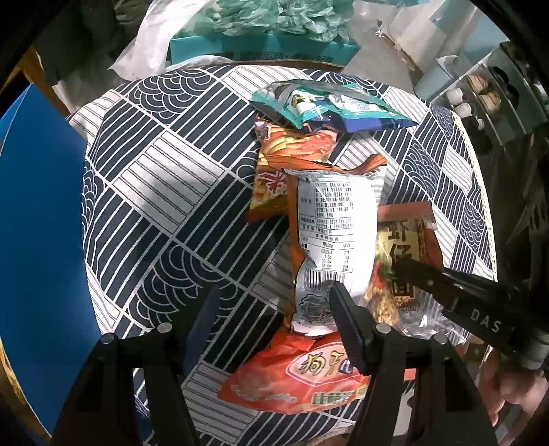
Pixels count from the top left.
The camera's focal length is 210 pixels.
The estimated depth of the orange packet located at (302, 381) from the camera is 4.5 in.
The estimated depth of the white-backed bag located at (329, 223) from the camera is 4.1 in.
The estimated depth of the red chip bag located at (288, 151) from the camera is 5.5 in.
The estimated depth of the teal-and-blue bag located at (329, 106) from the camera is 5.1 in.
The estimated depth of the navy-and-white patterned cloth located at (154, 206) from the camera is 5.8 in.
